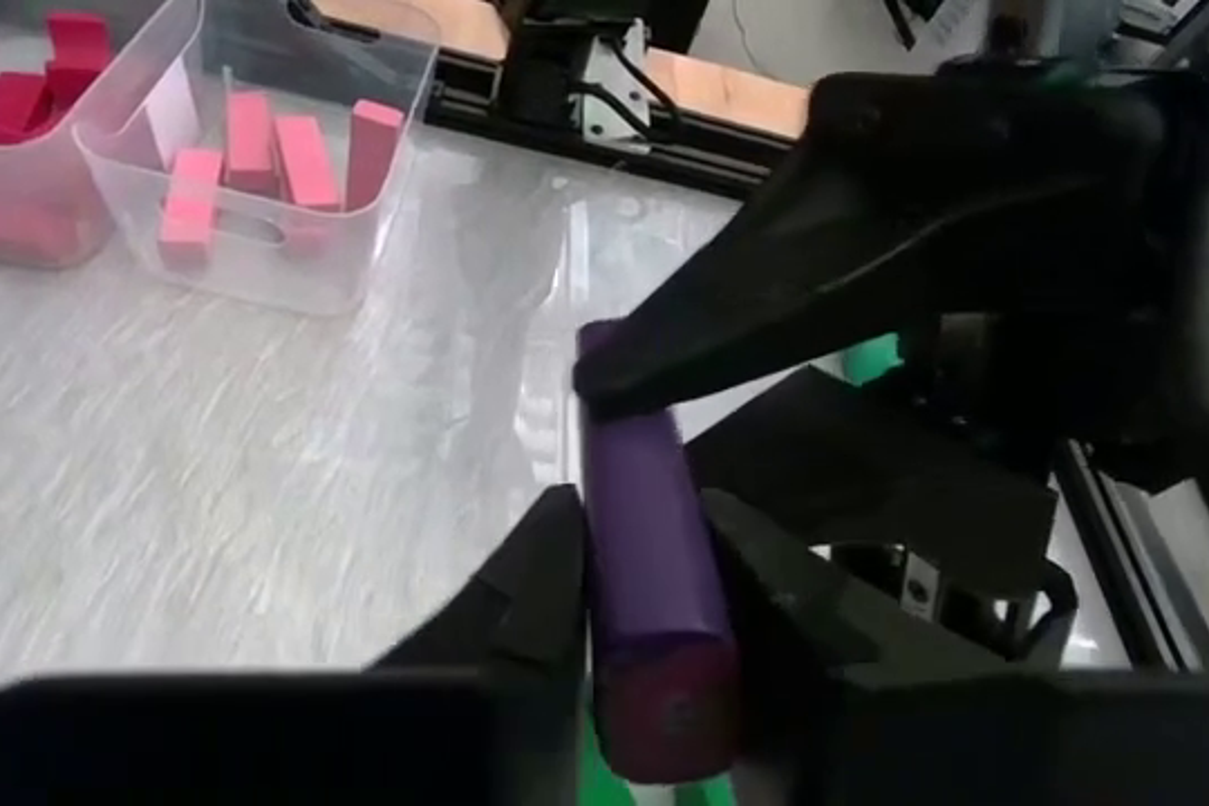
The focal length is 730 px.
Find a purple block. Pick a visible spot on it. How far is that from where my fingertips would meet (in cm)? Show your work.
Where the fingertips would meet: pixel (629, 530), depth ≈ 10.9 cm
Purple block: pixel (663, 648), depth ≈ 7.5 cm
Forward = object depth - fingertip depth = 7.5 - 10.9 = -3.4 cm
Right of the fingertips ≈ 0.0 cm
Down from the fingertips ≈ 0.7 cm
Straight-line distance = √(forward² + right² + down²) = √((-3.4)² + 0.0² + 0.7²) = 3.5 cm
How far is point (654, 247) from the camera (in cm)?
50.3
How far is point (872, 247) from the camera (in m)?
0.113
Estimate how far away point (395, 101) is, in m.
0.479
